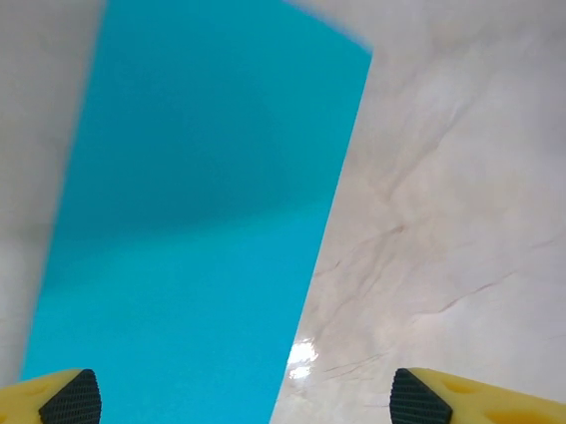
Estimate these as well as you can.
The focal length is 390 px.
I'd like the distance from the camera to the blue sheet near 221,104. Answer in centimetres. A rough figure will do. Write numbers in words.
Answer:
Fifteen centimetres.
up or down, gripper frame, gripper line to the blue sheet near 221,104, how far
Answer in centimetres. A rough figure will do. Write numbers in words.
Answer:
Up five centimetres.
